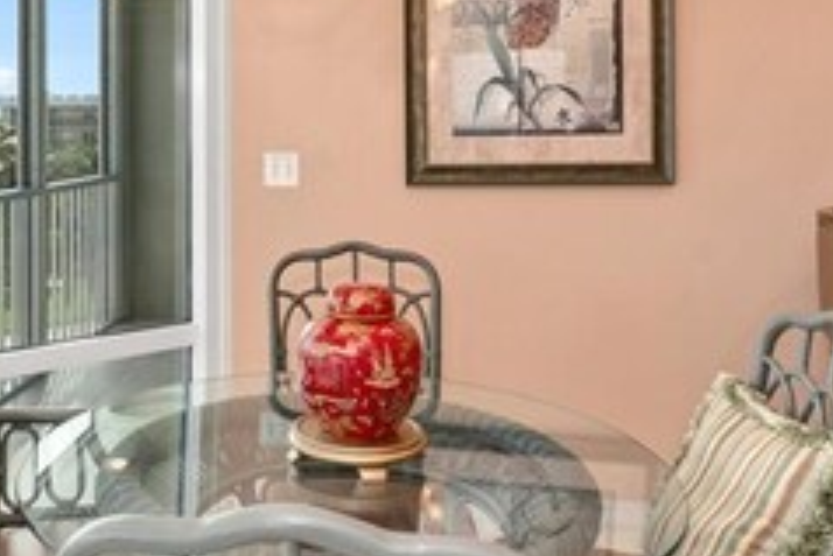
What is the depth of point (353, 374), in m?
1.707
